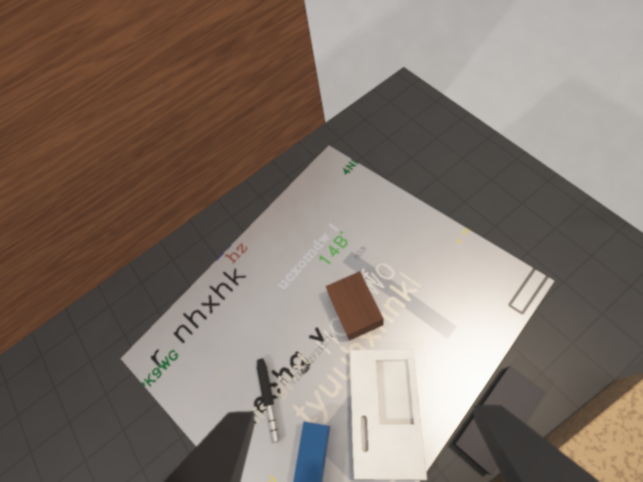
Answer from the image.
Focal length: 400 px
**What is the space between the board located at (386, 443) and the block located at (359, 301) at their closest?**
0.01 m

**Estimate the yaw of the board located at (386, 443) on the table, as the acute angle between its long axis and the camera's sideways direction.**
90 degrees

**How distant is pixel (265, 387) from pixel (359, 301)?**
0.11 m

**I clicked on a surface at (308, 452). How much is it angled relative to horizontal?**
0 degrees

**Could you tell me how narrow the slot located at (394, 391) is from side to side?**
0.03 m

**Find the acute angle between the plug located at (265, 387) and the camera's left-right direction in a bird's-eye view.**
75 degrees

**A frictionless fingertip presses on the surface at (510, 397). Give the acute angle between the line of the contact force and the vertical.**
0 degrees

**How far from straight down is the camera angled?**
27 degrees

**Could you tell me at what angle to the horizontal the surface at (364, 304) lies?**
0 degrees

